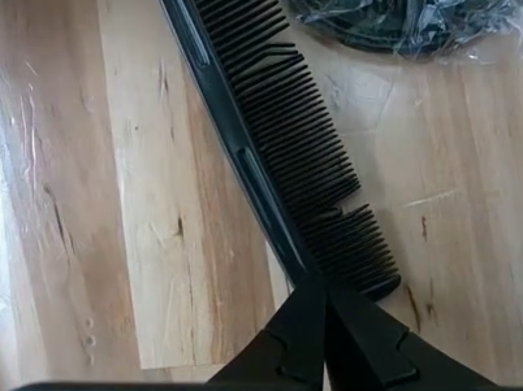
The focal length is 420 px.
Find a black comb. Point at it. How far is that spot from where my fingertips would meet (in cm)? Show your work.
Where the fingertips would meet: at (323, 303), depth ≈ 11.0 cm
Black comb: at (268, 109), depth ≈ 10.3 cm
Forward = object depth - fingertip depth = 10.3 - 11.0 = -0.7 cm
Right of the fingertips ≈ -1.4 cm
Down from the fingertips ≈ -4.8 cm
Distance = √(forward² + right² + down²) = √((-0.7)² + (-1.4)² + (-4.8)²) = 5.0 cm
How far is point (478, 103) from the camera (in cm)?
9.8
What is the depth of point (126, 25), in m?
0.11
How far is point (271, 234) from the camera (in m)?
0.10
